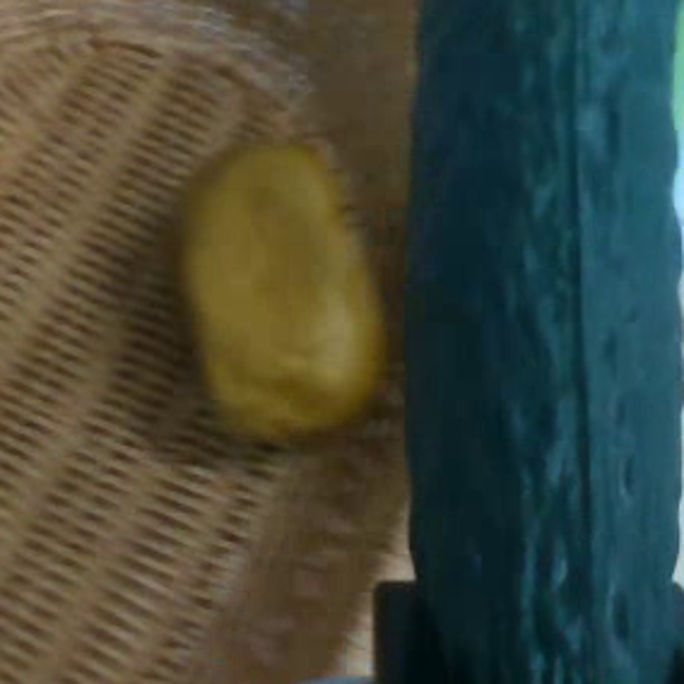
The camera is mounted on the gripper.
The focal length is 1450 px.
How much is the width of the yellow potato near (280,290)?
5.2 cm.

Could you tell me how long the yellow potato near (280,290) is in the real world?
8.6 cm.

